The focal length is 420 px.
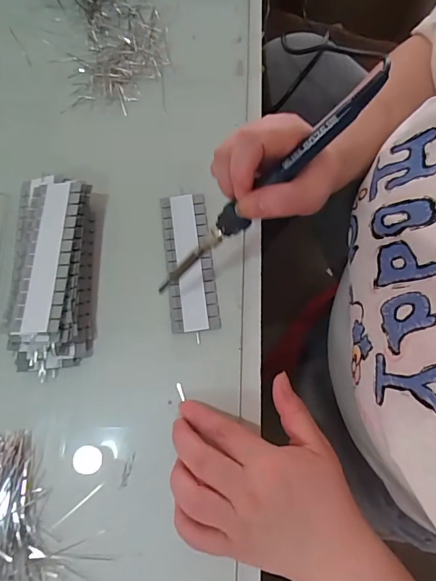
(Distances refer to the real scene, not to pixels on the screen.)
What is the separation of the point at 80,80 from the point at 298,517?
440 millimetres

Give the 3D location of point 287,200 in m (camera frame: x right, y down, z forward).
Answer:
(0.047, -0.061, 0.278)

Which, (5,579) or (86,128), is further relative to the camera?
(86,128)

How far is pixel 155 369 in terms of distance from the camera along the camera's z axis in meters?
0.352

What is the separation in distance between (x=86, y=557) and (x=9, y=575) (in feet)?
0.169

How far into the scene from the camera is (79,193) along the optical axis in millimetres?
356

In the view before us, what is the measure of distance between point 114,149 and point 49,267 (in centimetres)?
18.9

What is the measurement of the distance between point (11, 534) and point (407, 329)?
0.307m

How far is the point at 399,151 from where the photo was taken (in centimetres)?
29.8

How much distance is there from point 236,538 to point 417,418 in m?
0.139

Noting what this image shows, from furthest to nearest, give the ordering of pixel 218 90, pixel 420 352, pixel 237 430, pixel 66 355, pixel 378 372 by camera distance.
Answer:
pixel 218 90 > pixel 66 355 > pixel 237 430 > pixel 378 372 > pixel 420 352

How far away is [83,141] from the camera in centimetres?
45.4

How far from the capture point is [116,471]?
1.078ft

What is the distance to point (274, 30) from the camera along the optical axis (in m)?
0.803

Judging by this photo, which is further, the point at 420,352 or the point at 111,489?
the point at 111,489

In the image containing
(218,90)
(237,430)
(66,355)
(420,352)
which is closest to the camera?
(420,352)

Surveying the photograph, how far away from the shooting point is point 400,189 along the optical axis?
28.9 cm

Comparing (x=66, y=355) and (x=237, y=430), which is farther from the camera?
(x=66, y=355)

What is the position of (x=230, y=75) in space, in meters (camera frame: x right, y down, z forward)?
(0.014, -0.230, 0.440)

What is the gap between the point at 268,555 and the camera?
11.25 inches

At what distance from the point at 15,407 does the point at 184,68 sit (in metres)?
0.365

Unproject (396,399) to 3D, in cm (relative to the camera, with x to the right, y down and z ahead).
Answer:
(11.2, 6.7, 26.5)

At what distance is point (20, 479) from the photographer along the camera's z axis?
0.326m
